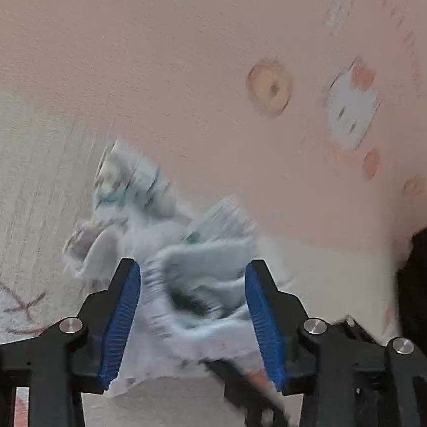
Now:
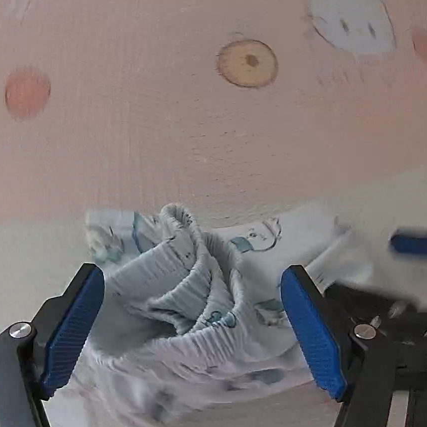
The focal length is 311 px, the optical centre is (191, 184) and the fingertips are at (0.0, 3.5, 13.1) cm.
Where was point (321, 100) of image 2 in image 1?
[293, 152]
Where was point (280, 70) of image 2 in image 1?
[284, 111]
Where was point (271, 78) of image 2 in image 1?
[277, 113]
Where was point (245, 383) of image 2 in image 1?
[192, 365]
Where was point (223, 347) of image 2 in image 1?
[230, 339]
